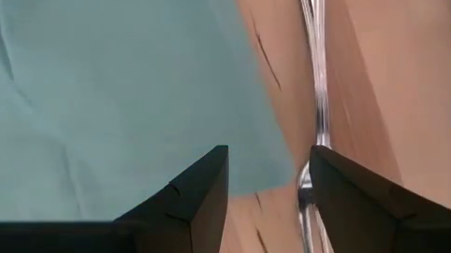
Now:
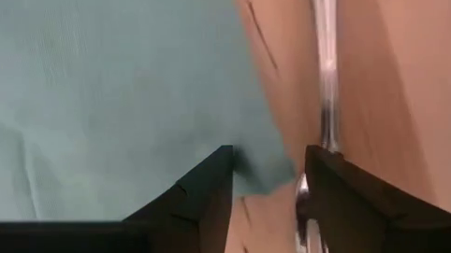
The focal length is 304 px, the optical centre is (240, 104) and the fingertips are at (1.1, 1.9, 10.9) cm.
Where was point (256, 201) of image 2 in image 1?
[266, 191]
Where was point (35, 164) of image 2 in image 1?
[77, 169]
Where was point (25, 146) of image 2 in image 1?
[68, 153]
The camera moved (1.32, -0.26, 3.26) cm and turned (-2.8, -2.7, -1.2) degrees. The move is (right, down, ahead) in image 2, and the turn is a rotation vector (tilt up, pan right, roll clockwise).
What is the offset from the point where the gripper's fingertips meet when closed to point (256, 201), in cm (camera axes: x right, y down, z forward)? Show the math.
Same point in image 1: (266, 191)
Lens distortion: small
Corrected for the turn = (266, 191) rotated by (2.8, 2.7, 1.2) degrees = (278, 176)
Parallax in y = 176 - 201 = -25 px
Pixels from centre = 176 - 104 = 72 px
Depth = (focal length × move down - pixels from centre × move ahead) / parallax = (304 × (-0.26) - 72 × 3.26) / (-25) = (-79.04 - 234.72) / (-25) = -313.76 / (-25) = 12.6 cm
Right of the camera = (x - centre x) × depth / focal length = (256 - 240) × 12.6 / 304 = 0.7 cm
Down from the camera = (y - centre y) × depth / focal length = (201 - 104) × 12.6 / 304 = 4.0 cm
Offset = (right, down, depth) - fingertips = (0.7, 4.0, 12.6) - (1.1, 1.9, 10.9) = (-0.4, 2.1, 1.7) cm
Between the fingers? no
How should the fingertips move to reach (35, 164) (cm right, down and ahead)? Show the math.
Same point in image 1: (77, 169)
Lens distortion: small
Corrected for the turn = (77, 169) rotated by (2.8, 2.7, 1.2) degrees = (95, 149)
Parallax in x = 95 - 35 = 60 px
Pixels from centre = 95 - 240 = -145 px
Depth = (focal length × move right - pixels from centre × move ahead) / parallax = (304 × 1.32 - (-145) × 3.26) / 60 = (401.28 - (-472.7)) / 60 = 873.98 / 60 = 14.6 cm
Right of the camera ≈ -10.0 cm
Down from the camera ≈ 3.0 cm
Offset = (right, down, depth) - fingertips = (-10.0, 3.0, 14.6) - (1.1, 1.9, 10.9) = (-11.1, 1.1, 3.7) cm
Between the fingers? no
